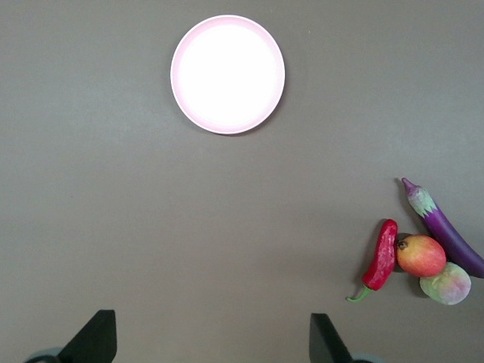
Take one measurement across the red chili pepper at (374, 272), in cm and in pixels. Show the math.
Actual size ≈ 15.9 cm
Opposite edges: (362, 299), (397, 227)
Apparent size = sqrt((397 - 362)^2 + (299 - 227)^2) = 80 px
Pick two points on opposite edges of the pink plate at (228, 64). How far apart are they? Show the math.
Actual size ≈ 19.8 cm
Opposite edges: (170, 74), (284, 74)
Apparent size = 284 - 170 = 114 px
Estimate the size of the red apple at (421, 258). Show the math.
Actual size ≈ 7.4 cm
Opposite edges: (421, 235), (421, 276)
Apparent size = 276 - 235 = 41 px
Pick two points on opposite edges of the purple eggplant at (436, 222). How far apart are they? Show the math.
Actual size ≈ 24.1 cm
Opposite edges: (402, 181), (482, 277)
Apparent size = sqrt((482 - 402)^2 + (277 - 181)^2) = 125 px
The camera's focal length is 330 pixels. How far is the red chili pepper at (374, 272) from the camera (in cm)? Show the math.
Depth = focal length * actual size / apparent size = 330 * 15.9 / 80 = 65.6 cm
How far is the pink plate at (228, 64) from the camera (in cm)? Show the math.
Depth = focal length * actual size / apparent size = 330 * 19.8 / 114 = 57.3 cm
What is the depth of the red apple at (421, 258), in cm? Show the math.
Depth = focal length * actual size / apparent size = 330 * 7.4 / 41 = 59.6 cm
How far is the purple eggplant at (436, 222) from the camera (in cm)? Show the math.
Depth = focal length * actual size / apparent size = 330 * 24.1 / 125 = 63.6 cm
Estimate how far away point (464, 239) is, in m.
0.628
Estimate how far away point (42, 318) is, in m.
0.674
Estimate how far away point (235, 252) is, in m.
0.640
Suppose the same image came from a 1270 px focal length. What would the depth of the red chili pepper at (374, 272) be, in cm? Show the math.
Depth = focal length * actual size / apparent size = 1270 * 15.9 / 80 = 252.4 cm
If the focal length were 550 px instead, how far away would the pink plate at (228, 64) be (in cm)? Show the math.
Depth = focal length * actual size / apparent size = 550 * 19.8 / 114 = 95.5 cm
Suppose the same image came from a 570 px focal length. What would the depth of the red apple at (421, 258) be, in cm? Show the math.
Depth = focal length * actual size / apparent size = 570 * 7.4 / 41 = 102.9 cm
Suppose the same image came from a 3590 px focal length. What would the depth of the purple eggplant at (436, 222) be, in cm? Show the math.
Depth = focal length * actual size / apparent size = 3590 * 24.1 / 125 = 692.2 cm
